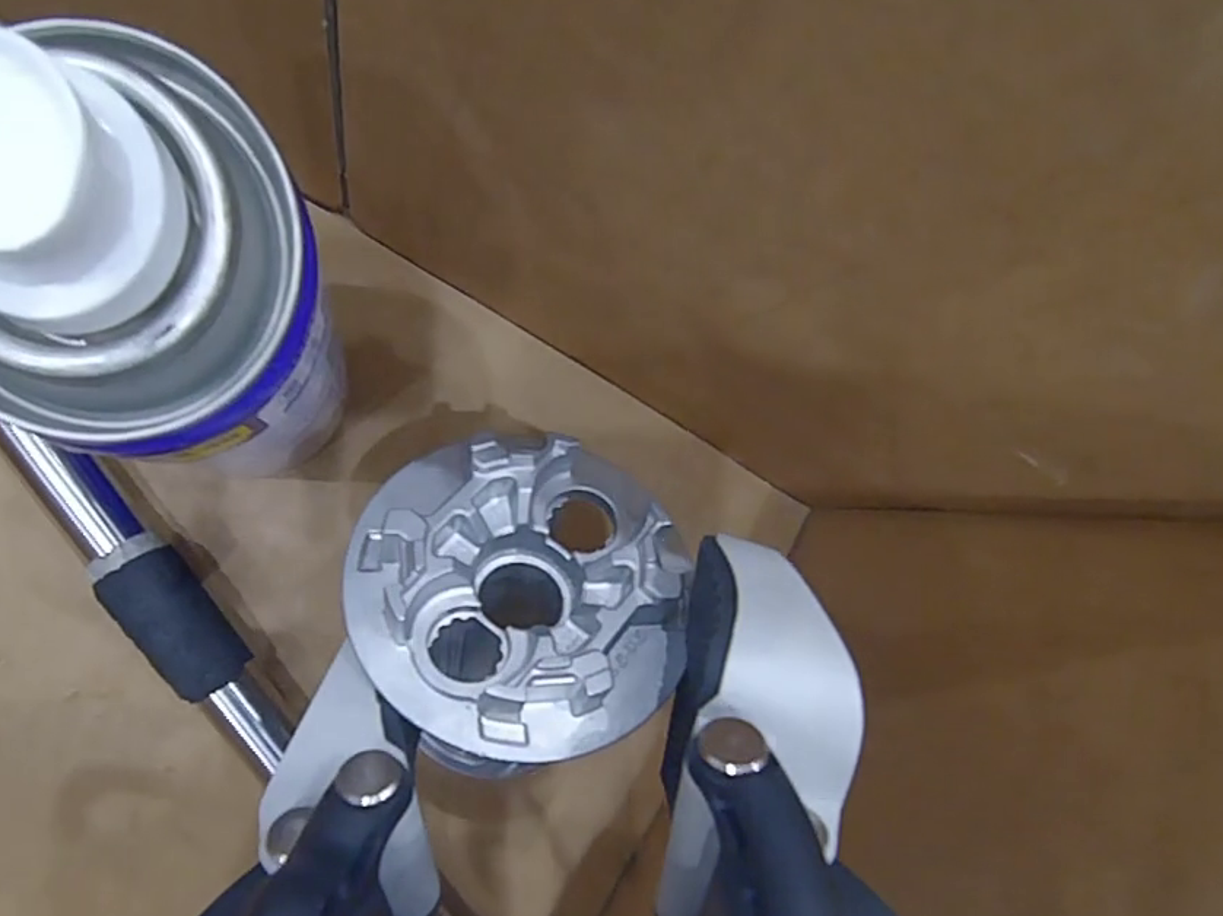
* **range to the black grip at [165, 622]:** 14.8 centimeters
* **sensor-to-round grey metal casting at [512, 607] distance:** 11.3 centimeters
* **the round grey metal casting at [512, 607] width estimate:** 5.2 centimeters
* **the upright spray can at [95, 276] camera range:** 6.4 centimeters
